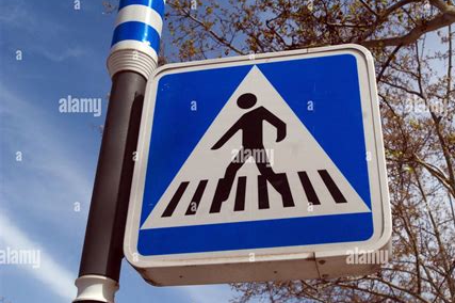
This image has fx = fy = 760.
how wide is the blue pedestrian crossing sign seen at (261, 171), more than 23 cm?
Yes.
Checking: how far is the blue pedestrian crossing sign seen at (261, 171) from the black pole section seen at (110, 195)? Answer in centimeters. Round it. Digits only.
38
